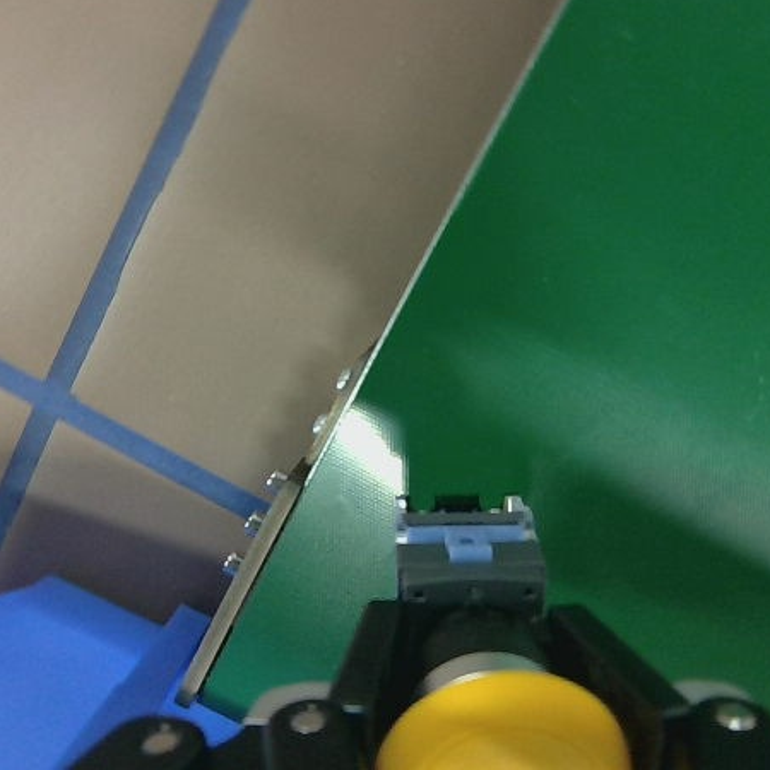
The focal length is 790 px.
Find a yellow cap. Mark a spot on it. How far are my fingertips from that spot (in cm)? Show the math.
Where the fingertips would meet: pixel (475, 647), depth ~ 16.0 cm
Yellow cap: pixel (514, 719), depth ~ 11.5 cm
Ahead = object depth - fingertip depth = 11.5 - 16.0 = -4.5 cm
Right of the fingertips ~ 0.2 cm
Down from the fingertips ~ -0.6 cm
Distance = sqrt(ahead**2 + right**2 + down**2) = sqrt((-4.5)**2 + 0.2**2 + (-0.6)**2) = 4.5 cm
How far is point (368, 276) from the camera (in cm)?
28.3
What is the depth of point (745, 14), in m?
0.20
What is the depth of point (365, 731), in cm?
11.1
